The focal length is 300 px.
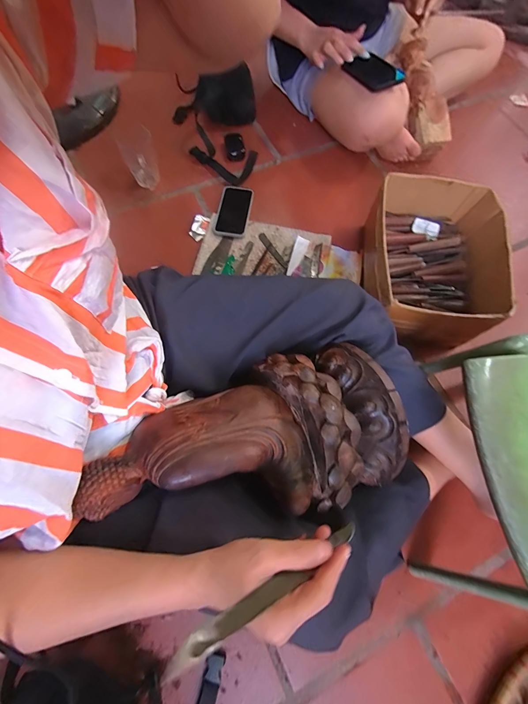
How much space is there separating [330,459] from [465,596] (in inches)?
16.81

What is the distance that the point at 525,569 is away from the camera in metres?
0.310

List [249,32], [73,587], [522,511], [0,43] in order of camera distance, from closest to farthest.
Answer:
[0,43], [249,32], [73,587], [522,511]

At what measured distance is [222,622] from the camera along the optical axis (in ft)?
0.721

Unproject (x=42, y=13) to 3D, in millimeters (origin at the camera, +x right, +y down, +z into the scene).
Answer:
(-125, -192, 172)

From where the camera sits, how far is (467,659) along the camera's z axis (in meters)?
0.477

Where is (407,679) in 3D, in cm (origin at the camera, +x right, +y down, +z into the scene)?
(21.6, 49.2, 45.6)

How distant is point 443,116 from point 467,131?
33.9 centimetres

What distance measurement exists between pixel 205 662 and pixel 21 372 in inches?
20.52

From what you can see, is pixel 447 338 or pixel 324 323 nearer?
pixel 324 323

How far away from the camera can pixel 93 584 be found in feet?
0.873

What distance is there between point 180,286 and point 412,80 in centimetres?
88.5

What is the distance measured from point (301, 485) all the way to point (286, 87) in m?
1.023

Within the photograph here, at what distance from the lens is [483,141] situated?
38.79 inches

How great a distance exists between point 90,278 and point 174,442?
0.567 ft

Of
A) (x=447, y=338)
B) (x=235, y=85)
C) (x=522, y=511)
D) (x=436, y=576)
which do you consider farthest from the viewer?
(x=235, y=85)

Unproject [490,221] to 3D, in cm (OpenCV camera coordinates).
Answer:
(47.3, -27.2, 63.4)

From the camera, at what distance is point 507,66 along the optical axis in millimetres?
1067

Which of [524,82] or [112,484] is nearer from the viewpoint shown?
[112,484]

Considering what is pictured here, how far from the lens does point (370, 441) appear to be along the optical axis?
393 mm

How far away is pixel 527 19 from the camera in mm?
1056

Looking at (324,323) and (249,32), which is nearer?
(249,32)

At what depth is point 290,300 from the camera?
0.426 m
